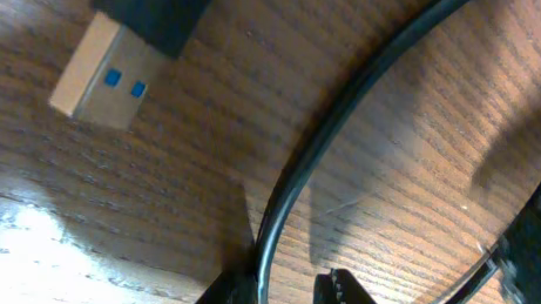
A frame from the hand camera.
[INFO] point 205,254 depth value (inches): 3.5
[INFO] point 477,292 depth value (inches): 5.6
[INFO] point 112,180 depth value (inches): 2.8
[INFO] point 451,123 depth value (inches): 3.7
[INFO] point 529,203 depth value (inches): 4.9
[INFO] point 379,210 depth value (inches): 4.0
